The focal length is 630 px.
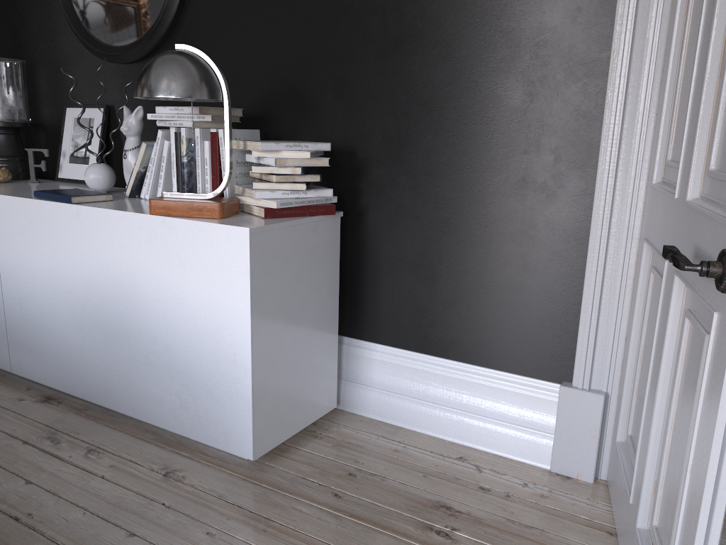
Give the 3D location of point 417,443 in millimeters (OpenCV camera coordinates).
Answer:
(216, 628, 2501)

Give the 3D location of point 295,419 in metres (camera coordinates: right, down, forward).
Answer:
(-0.26, 0.52, 2.44)

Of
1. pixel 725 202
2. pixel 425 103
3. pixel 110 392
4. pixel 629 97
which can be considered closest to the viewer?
pixel 725 202

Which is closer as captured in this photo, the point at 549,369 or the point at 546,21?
the point at 546,21

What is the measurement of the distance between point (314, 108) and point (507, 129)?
827mm

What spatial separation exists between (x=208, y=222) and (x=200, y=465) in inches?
34.9

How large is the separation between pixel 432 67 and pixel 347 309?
3.40 ft

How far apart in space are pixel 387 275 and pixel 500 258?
1.59 feet

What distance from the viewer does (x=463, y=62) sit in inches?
88.2

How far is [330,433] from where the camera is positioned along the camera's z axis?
256 centimetres

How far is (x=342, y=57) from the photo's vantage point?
8.15 ft

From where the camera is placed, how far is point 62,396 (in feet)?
9.30

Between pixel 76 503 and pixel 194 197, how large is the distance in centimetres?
111

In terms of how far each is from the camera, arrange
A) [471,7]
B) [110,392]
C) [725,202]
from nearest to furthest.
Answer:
[725,202], [471,7], [110,392]

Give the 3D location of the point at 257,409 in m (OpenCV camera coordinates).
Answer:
(-0.37, 0.44, 2.22)

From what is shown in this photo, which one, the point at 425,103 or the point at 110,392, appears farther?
the point at 110,392

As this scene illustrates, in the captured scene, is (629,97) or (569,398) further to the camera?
(569,398)

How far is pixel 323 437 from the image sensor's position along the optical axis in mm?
2526

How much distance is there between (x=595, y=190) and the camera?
209 cm

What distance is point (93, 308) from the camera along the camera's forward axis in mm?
2545

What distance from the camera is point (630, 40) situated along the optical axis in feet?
6.34

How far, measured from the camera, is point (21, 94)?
335 centimetres

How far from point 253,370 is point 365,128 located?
1.04 m
